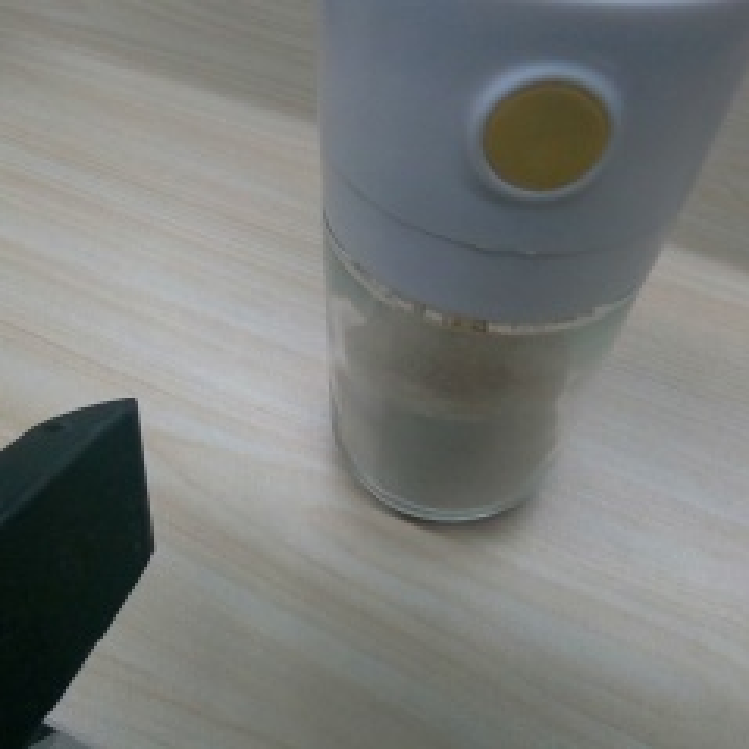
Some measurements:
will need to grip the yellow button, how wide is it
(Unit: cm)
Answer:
1.4 centimetres
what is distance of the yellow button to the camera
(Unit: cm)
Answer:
7.6 centimetres
